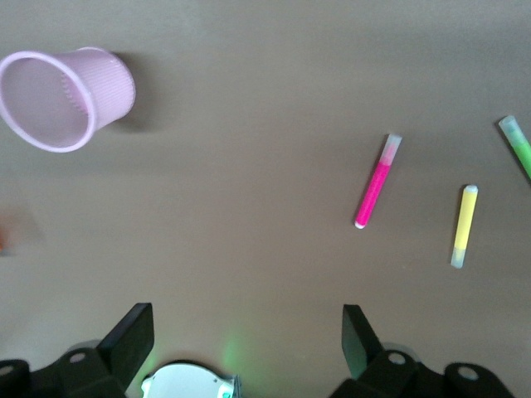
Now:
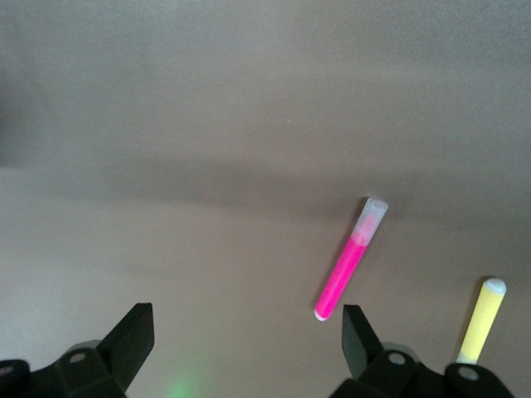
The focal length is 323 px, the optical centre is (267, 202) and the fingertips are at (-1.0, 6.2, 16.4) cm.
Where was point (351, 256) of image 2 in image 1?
[380, 174]
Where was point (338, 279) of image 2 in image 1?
[372, 193]
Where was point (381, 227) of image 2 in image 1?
[398, 153]
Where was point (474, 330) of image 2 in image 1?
[462, 224]
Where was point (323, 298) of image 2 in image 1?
[362, 209]
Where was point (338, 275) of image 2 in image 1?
[372, 190]
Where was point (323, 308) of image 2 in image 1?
[362, 217]
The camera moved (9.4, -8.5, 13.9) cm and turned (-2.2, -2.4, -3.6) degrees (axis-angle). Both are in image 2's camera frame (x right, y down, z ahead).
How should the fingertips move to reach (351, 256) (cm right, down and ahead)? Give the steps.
In image 1: (380, 174)
Lens distortion: small
With the camera's turn undone = (380, 174) rotated by (2.2, 2.4, 3.6) degrees = (398, 169)
Disparity in y = 169 - 256 = -87 px
Pixels from centre = 169 - 202 = -33 px
Depth = (focal length × move down - pixels from centre × move ahead) / disparity = (323 × (-8.5) - (-33) × 13.9) / (-87) = (-2745.5 - (-458.7)) / (-87) = -2286.8 / (-87) = 26.3 cm
Right of the camera = (x - centre x) × depth / focal length = (351 - 267) × 26.3 / 323 = 6.8 cm
Down from the camera = (y - centre y) × depth / focal length = (256 - 202) × 26.3 / 323 = 4.4 cm
Offset = (right, down, depth) - fingertips = (6.8, 4.4, 26.3) - (-1.0, 6.2, 16.4) = (7.8, -1.8, 9.9) cm
Would closing now pinch that exact spot? no
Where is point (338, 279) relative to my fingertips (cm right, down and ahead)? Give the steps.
In image 1: (372, 193)
Lens distortion: small
With the camera's turn undone = (372, 193) rotated by (2.2, 2.4, 3.6) degrees = (388, 188)
Disparity in y = 188 - 279 = -91 px
Pixels from centre = 188 - 202 = -14 px
Depth = (focal length × move down - pixels from centre × move ahead) / disparity = (323 × (-8.5) - (-14) × 13.9) / (-91) = (-2745.5 - (-194.6)) / (-91) = -2550.9 / (-91) = 28.0 cm
Right of the camera = (x - centre x) × depth / focal length = (338 - 267) × 28.0 / 323 = 6.2 cm
Down from the camera = (y - centre y) × depth / focal length = (279 - 202) × 28.0 / 323 = 6.7 cm
Offset = (right, down, depth) - fingertips = (6.2, 6.7, 28.0) - (-1.0, 6.2, 16.4) = (7.2, 0.5, 11.6) cm
Would closing now pinch that exact spot? no
